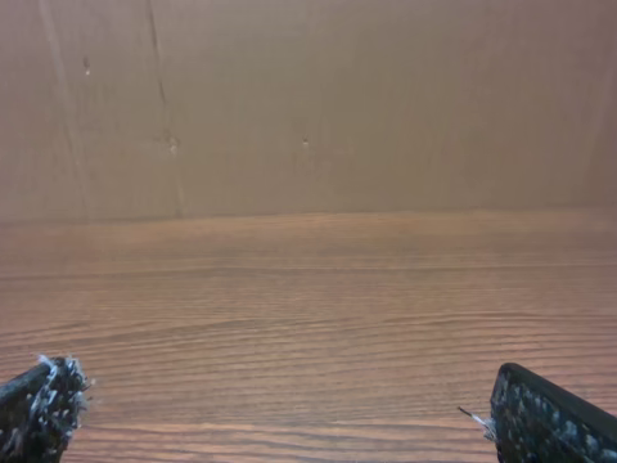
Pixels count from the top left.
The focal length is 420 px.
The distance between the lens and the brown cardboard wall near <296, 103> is 56.9 centimeters.
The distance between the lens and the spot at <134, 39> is 53.2 centimeters.
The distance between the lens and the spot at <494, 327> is 39.1 centimeters.
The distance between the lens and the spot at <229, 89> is 56.0 centimeters.
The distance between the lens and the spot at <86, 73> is 54.8 centimeters.
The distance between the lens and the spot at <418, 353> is 36.3 centimeters.
